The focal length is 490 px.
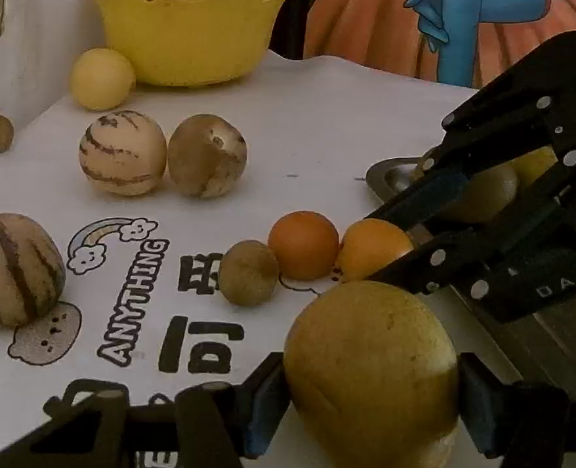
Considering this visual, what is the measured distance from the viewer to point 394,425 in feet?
0.396

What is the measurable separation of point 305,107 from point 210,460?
39.4 centimetres

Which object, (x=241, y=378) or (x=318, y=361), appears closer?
(x=318, y=361)

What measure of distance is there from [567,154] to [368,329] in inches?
3.78

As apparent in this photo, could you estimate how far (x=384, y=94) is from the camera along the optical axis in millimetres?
497

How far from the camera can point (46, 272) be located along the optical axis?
7.40 inches

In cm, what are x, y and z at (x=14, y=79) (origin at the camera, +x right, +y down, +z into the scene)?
(-22.9, -12.4, 33.9)

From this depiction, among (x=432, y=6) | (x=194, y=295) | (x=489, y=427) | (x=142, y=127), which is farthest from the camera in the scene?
(x=432, y=6)

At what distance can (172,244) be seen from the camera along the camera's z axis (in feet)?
0.820

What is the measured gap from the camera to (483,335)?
201 mm

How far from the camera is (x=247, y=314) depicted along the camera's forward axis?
211 mm

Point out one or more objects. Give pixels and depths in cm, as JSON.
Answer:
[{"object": "orange", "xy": [373, 244], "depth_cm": 20.9}, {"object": "large yellow-green fruit", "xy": [370, 370], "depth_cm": 12.6}, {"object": "lemon", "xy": [102, 79], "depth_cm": 38.7}, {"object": "yellow bowl", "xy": [189, 34], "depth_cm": 40.1}, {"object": "brownish melon", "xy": [206, 155], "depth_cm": 26.9}]

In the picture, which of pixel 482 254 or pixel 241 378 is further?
pixel 241 378

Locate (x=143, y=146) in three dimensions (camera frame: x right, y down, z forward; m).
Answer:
(-0.083, -0.049, 0.266)

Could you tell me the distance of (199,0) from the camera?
37.4cm

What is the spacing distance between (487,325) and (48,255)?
196mm

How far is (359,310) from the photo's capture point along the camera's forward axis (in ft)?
0.456

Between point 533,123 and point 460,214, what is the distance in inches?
3.60
